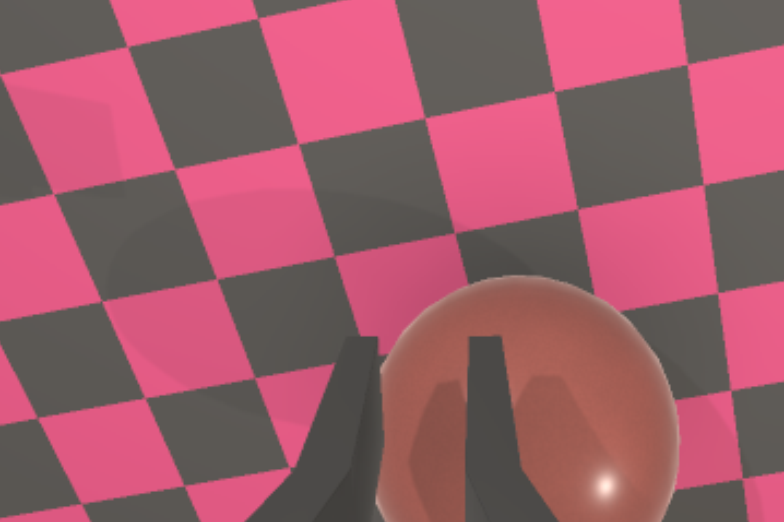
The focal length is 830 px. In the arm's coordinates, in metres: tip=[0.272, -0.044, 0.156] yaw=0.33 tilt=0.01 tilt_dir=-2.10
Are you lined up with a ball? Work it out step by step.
Ball: at (562, 402)
Where the gripper would land: (445, 215)
Error right in the picture ≈ 0.024 m
Error up in the picture ≈ -0.010 m
Picture right, in the arm's axes = (cos(yaw), sin(yaw)) = (cos(0.33), sin(0.33)) = (0.946, 0.324)
Picture up, in the arm's axes = (-sin(yaw), cos(yaw)) = (-0.324, 0.946)
Move = error right × picture right + error up × picture up = 0.024 × (0.946, 0.324) + (-0.010) × (-0.324, 0.946) = (0.026, -0.002) m
New position = tip + move = (0.272, -0.044) + (0.026, -0.002) = (0.298, -0.046) m
Distance to move = √(0.026² + (-0.002)²) = 0.026 m
Lined up (within 0.02 m)? 0.026 ≥ 0.02, so no
